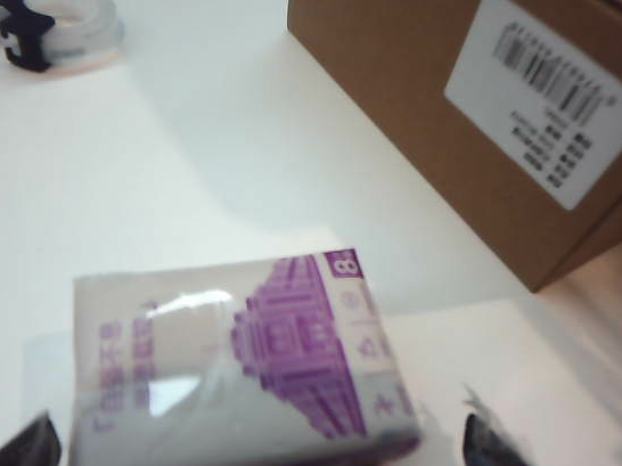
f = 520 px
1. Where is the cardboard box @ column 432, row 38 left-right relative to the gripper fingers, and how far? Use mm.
Looks like 50mm to the right.
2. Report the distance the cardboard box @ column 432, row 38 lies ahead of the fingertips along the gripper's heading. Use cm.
About 12.3cm along the axis.
